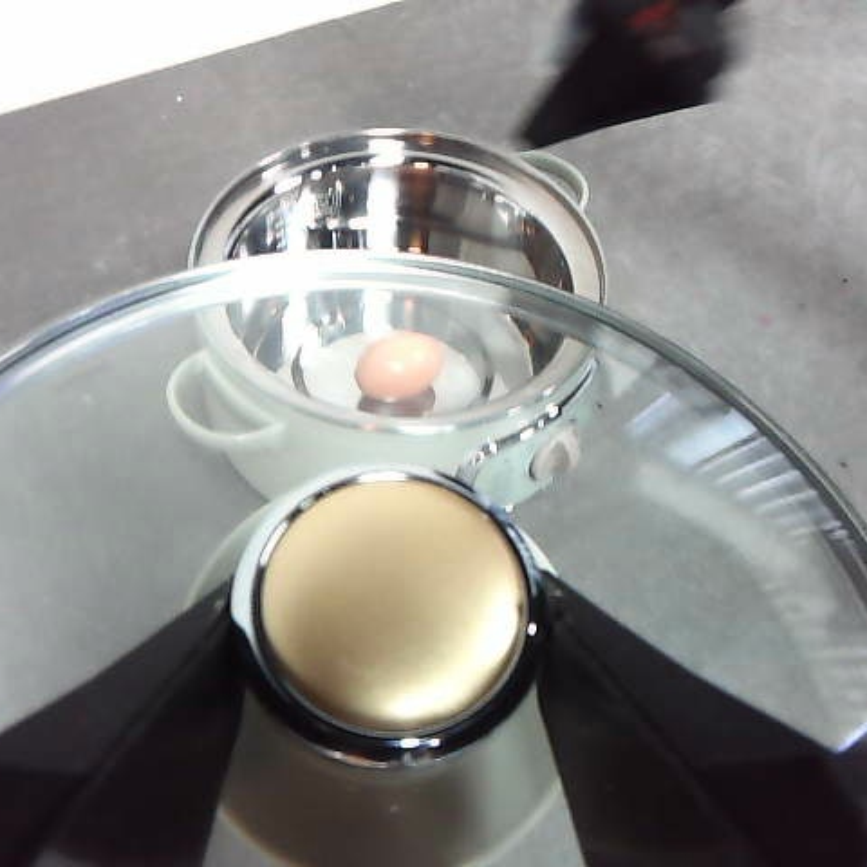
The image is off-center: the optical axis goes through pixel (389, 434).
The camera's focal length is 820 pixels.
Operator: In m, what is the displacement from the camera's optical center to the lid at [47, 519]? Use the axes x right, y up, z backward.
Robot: (-0.210, -0.052, -0.509)
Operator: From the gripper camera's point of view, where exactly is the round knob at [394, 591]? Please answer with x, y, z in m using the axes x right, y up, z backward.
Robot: (0.001, -0.020, -0.106)
